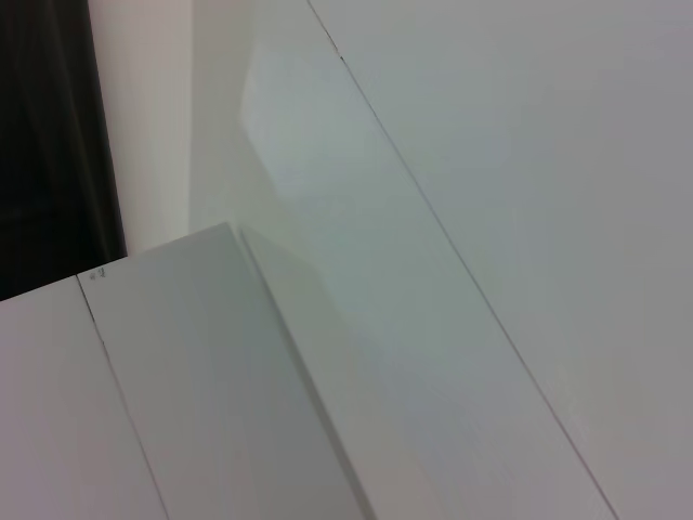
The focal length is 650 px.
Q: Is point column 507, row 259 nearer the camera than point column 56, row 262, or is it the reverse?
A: Point column 507, row 259.
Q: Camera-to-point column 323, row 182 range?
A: 97 centimeters.
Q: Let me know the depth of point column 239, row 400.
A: 148 centimeters.
